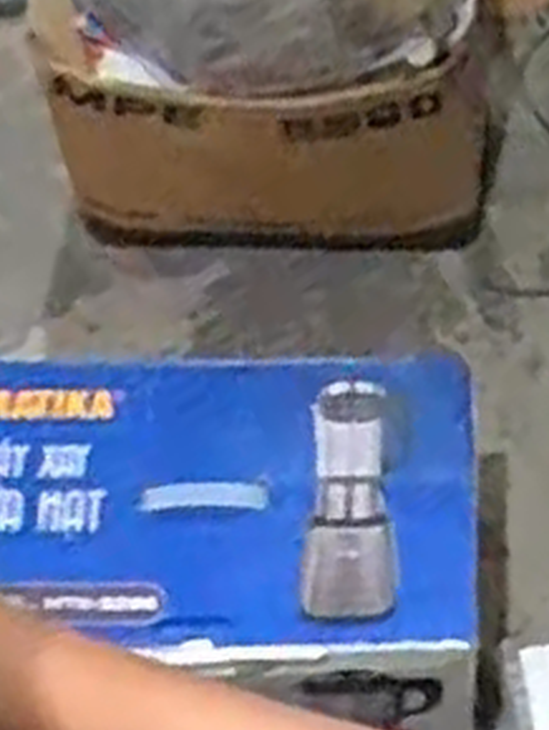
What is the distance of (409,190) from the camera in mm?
1490

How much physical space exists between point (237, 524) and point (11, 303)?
606 millimetres

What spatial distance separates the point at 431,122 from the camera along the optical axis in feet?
4.647

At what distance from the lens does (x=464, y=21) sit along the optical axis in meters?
1.348

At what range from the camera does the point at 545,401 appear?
4.820 ft

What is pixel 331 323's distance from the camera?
64.62 inches

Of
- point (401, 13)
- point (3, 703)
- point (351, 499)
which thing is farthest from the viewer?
point (401, 13)

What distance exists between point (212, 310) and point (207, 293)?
0.081 ft

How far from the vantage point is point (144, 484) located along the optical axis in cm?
111.1

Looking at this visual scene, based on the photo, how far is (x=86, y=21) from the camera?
1392 mm

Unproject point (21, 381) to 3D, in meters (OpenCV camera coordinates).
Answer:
(-0.207, 0.014, 1.187)

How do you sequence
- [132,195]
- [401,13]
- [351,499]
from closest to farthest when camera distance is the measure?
[351,499] < [401,13] < [132,195]

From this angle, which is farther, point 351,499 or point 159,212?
point 159,212

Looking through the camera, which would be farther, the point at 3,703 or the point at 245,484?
the point at 245,484

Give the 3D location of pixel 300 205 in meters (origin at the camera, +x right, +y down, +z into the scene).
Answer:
(0.029, -0.168, 1.502)

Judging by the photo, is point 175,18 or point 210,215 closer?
point 175,18

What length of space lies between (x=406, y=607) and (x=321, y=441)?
0.486 feet

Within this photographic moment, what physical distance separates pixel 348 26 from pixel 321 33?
0.085ft

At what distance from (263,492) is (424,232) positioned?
1.830 feet

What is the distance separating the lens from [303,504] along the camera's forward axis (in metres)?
1.097

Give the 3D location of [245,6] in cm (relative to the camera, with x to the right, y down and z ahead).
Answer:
(-2.4, -30.9, 124.4)

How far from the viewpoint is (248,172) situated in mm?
1456

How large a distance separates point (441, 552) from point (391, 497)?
5.8 cm
